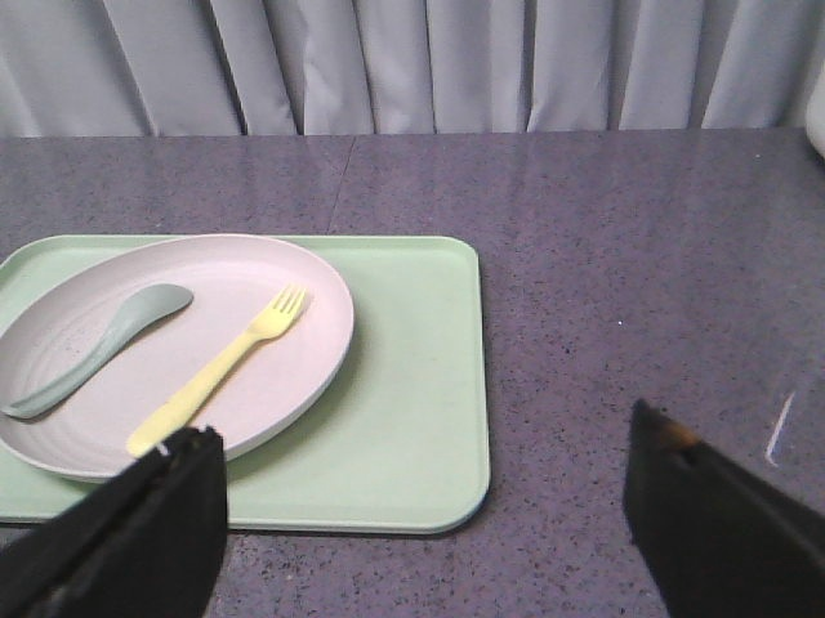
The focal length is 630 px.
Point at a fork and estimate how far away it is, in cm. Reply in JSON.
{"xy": [279, 314], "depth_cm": 44.8}
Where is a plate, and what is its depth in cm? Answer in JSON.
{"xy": [233, 273], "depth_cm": 48.4}
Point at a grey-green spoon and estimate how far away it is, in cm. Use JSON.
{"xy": [159, 301], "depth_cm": 45.0}
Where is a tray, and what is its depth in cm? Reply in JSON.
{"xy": [388, 456], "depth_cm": 35.6}
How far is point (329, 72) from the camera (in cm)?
68.0
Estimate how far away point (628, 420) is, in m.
0.37
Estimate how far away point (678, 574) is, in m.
0.10
